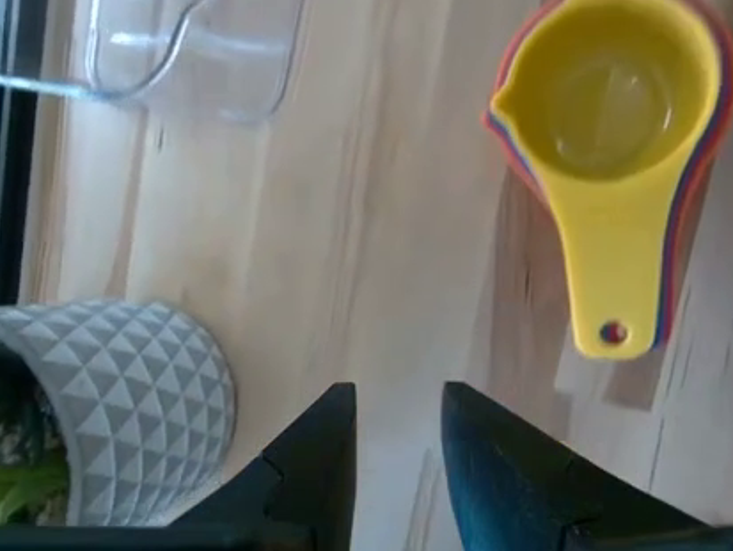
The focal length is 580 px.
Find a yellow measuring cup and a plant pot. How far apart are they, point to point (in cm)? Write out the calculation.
Yellow measuring cup: pixel (609, 112), depth ~ 23.1 cm
Plant pot: pixel (125, 359), depth ~ 27.3 cm
Gap across the image ~ 23.6 cm
Depth gap = 27.3 - 23.1 = 4.2 cm
Straight-line distance = sqrt(gap across the image**2 + depth gap**2) = sqrt(23.6**2 + 4.2**2) = 24.0 cm
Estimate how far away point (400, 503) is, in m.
0.315
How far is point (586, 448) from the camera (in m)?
0.278
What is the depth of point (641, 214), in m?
0.209
